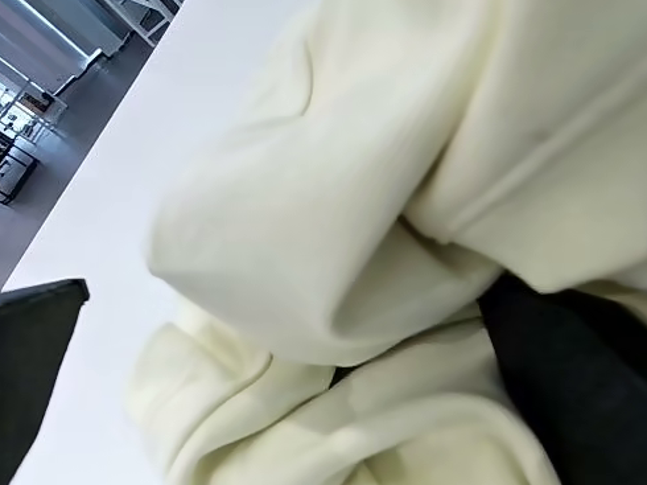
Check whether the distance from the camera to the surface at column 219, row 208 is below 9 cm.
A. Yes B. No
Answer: A.
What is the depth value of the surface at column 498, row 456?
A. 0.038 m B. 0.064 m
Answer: B.
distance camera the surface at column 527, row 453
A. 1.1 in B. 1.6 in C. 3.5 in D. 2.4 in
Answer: D.
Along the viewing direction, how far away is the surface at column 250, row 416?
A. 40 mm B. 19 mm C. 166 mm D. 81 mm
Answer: D.
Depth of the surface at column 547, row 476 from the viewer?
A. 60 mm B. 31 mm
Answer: A.
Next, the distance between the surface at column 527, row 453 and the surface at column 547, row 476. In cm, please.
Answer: 0.4 cm.
